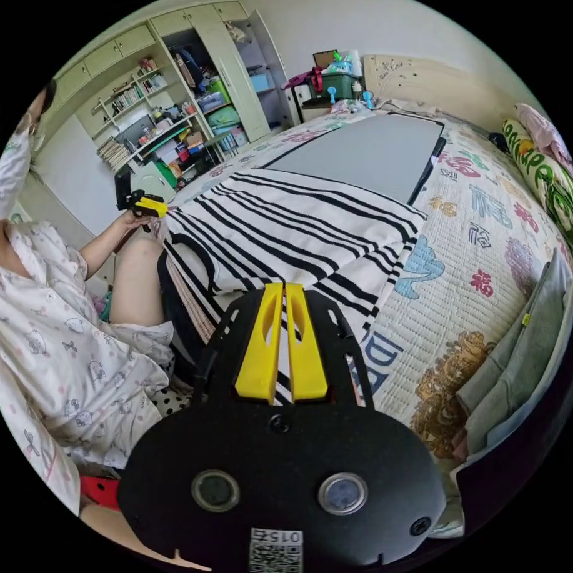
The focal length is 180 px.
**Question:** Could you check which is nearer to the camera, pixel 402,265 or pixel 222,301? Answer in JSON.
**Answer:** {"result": "pixel 402,265"}

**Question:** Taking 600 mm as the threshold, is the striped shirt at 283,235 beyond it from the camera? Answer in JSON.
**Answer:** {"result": false}

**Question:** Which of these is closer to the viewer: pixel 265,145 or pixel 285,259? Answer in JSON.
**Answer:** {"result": "pixel 285,259"}

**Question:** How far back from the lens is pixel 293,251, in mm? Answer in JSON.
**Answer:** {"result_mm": 361}

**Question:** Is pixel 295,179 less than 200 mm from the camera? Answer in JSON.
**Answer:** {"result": false}

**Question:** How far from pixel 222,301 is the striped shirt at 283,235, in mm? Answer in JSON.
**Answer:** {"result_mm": 200}

